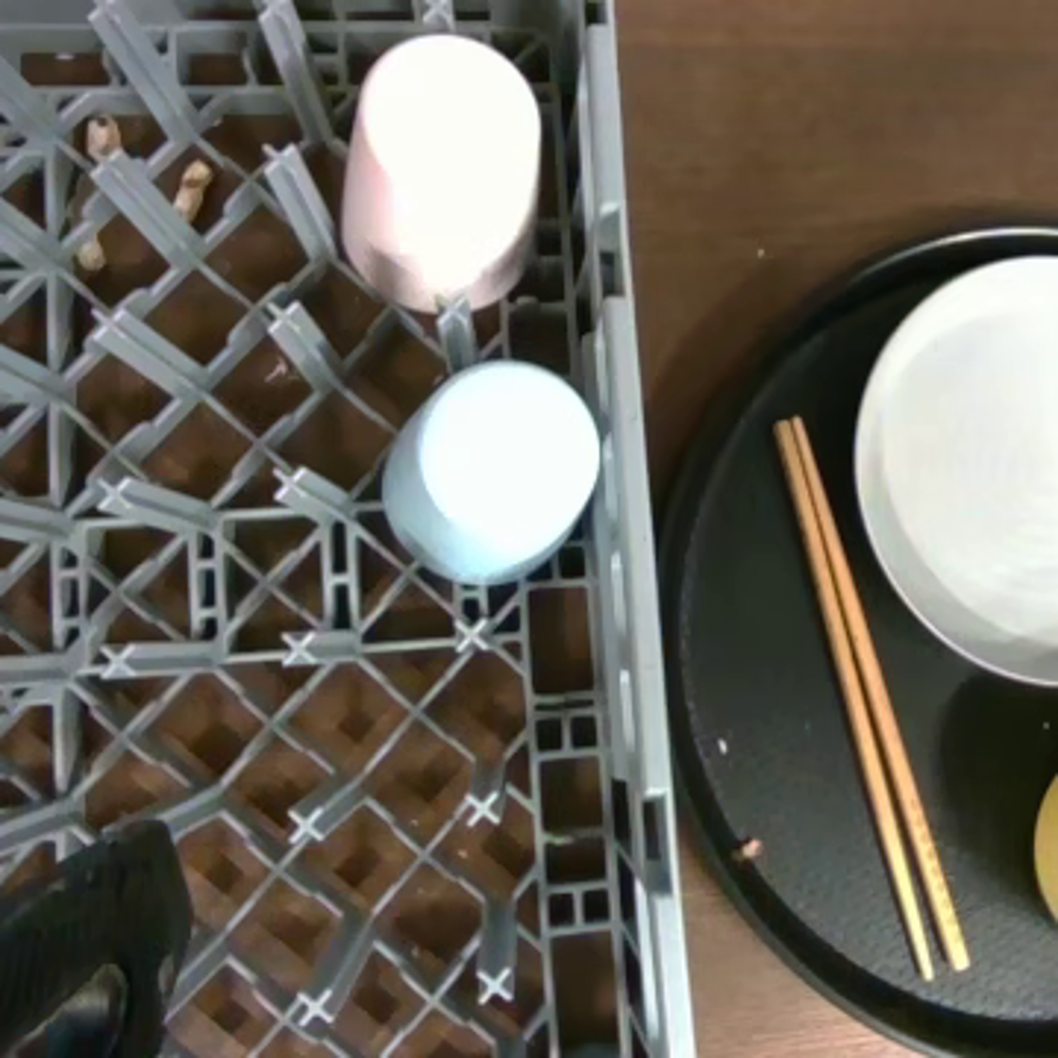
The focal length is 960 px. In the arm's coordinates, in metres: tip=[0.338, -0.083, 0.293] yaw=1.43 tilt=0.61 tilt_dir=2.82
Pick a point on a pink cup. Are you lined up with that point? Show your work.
Pink cup: pixel (442, 168)
Where the gripper would land if lowered straight down: (563, 715)
Gap right in the picture: about -0.046 m
Gap up in the picture: about 0.176 m
Picture right, in the arm's axes = (cos(yaw), sin(yaw)) = (cos(1.43), sin(1.43)) = (0.140, 0.990)
Picture up, in the arm's axes = (-sin(yaw), cos(yaw)) = (-0.990, 0.140)
Move = gap right * picture right + gap up * picture up = -0.046 * (0.140, 0.990) + 0.176 * (-0.990, 0.140) = (-0.181, -0.021) m
Goal = tip + move = (0.338, -0.083) + (-0.181, -0.021) = (0.157, -0.104) m
Length of the move = sqrt((-0.181)^2 + (-0.021)^2) = 0.182 m
Lined up (within 0.02 m)? 0.182 >= 0.02, so no
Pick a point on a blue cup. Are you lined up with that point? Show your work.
Blue cup: pixel (489, 468)
Where the gripper would land if lowered straight down: (563, 715)
Gap right in the picture: about -0.027 m
Gap up in the picture: about 0.079 m
Picture right, in the arm's axes = (cos(yaw), sin(yaw)) = (cos(1.43), sin(1.43)) = (0.140, 0.990)
Picture up, in the arm's axes = (-sin(yaw), cos(yaw)) = (-0.990, 0.140)
Move = gap right * picture right + gap up * picture up = -0.027 * (0.140, 0.990) + 0.079 * (-0.990, 0.140) = (-0.082, -0.016) m
Goal = tip + move = (0.338, -0.083) + (-0.082, -0.016) = (0.256, -0.099) m
Length of the move = sqrt((-0.082)^2 + (-0.016)^2) = 0.084 m
Lined up (within 0.02 m)? 0.084 >= 0.02, so no
